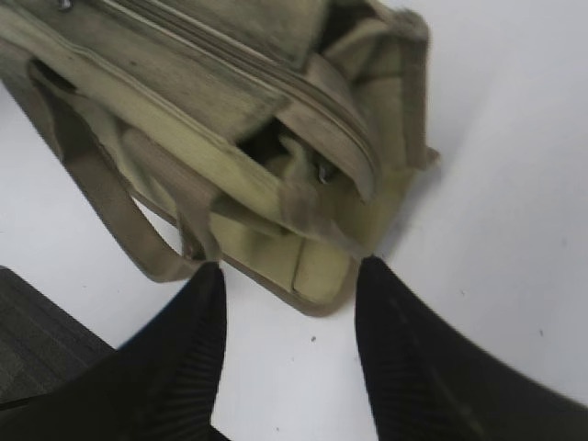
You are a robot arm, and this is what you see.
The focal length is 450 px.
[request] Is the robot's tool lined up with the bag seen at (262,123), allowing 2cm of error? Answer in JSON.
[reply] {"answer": false}
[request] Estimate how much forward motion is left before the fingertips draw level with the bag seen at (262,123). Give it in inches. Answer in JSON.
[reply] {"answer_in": 2.2}
